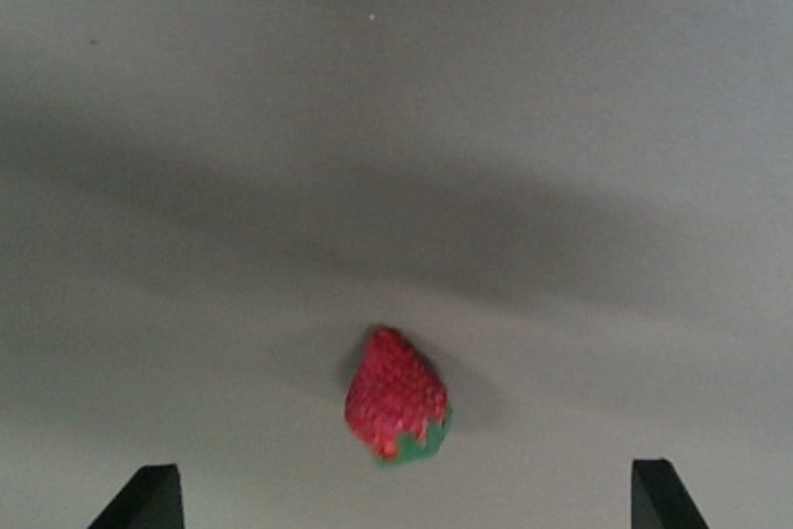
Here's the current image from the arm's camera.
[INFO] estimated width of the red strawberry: 1.4 inches
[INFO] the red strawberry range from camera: 8.8 inches
